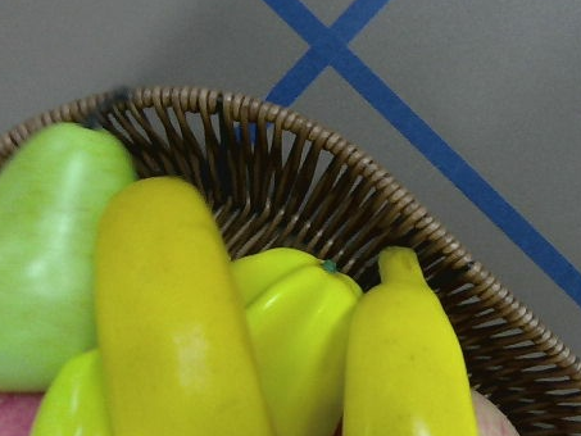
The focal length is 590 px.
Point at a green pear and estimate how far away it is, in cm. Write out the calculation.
Location: (28, 227)
Endpoints: (0, 390), (65, 123)
Size in pixels = sqrt((65 - 0)**2 + (390 - 123)**2) = 275 px
Real size ~ 8.3 cm
Depth = focal length * real size / size in pixels = 590 * 8.3 / 275 = 17.8 cm
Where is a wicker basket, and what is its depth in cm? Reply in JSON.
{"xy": [282, 178], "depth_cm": 22.1}
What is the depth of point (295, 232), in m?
0.228
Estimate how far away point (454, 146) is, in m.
0.242
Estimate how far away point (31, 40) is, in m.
0.243
